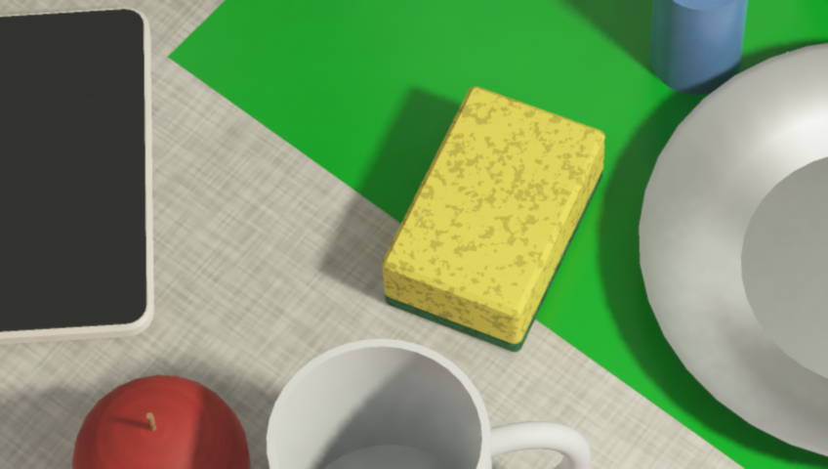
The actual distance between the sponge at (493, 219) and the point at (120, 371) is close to 6.2in.
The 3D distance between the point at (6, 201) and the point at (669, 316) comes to 10.5in.
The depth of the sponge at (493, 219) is 45.3in.
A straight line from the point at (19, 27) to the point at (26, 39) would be 0.3in long.
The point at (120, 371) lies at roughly 45.7in from the camera.
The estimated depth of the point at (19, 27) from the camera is 48.4in.
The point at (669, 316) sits 44.9in from the camera.
